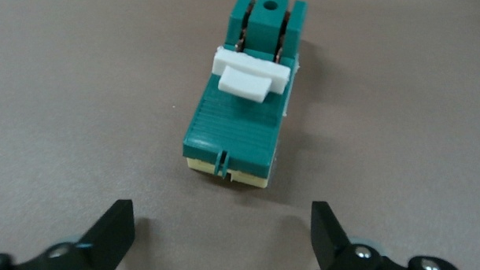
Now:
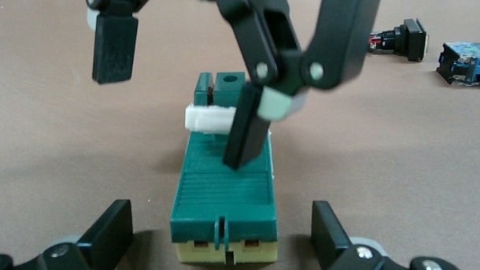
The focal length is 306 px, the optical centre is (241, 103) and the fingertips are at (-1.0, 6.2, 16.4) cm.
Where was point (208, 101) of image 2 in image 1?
[240, 33]
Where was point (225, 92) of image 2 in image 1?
[258, 24]
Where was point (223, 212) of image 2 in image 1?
[227, 146]
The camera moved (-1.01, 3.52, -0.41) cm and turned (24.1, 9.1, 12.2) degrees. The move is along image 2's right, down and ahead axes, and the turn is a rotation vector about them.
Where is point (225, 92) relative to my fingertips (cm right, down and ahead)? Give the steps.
Same point in image 1: (258, 24)
Lens distortion: small
With the camera's turn undone = (258, 24) rotated by (-24.1, -9.1, -12.2) degrees = (206, 158)
Disparity in y = 158 − 92 = 66 px
Pixels from centre = 158 − 103 = 55 px
Depth = (focal length × move down − pixels from centre × move ahead) ÷ disparity = (306 × 3.52 − 55 × (-0.41)) ÷ 66 = (1077.12 − (-22.55)) ÷ 66 = 1099.67 ÷ 66 = 16.7 cm
Right of the camera = (x − centre x) × depth ÷ focal length = (225 − 241) × 16.7 ÷ 306 = -0.9 cm
Down from the camera = (y − centre y) × depth ÷ focal length = (92 − 103) × 16.7 ÷ 306 = -0.6 cm
From the fingertips = (right, down, depth) − fingertips = (-0.9, -0.6, 16.7) − (-1.0, 6.2, 16.4) = (0.1, -6.8, 0.3) cm
Would closing now pinch that exact spot? no
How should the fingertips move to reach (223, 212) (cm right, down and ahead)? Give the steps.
Same point in image 1: (227, 146)
Lens distortion: small
With the camera's turn undone = (227, 146) rotated by (-24.1, -9.1, -12.2) degrees = (197, 305)
Disparity in y = 305 − 212 = 93 px
Pixels from centre = 305 − 103 = 202 px
Depth = (focal length × move down − pixels from centre × move ahead) ÷ disparity = (306 × 3.52 − 202 × (-0.41)) ÷ 93 = (1077.12 − (-82.82)) ÷ 93 = 1159.94 ÷ 93 = 12.5 cm
Right of the camera = (x − centre x) × depth ÷ focal length = (223 − 241) × 12.5 ÷ 306 = -0.7 cm
Down from the camera = (y − centre y) × depth ÷ focal length = (212 − 103) × 12.5 ÷ 306 = 4.5 cm
From the fingertips = (right, down, depth) − fingertips = (-0.7, 4.5, 12.5) − (-1.0, 6.2, 16.4) = (0.3, -1.7, -3.9) cm
Would closing now pinch that exact spot? no
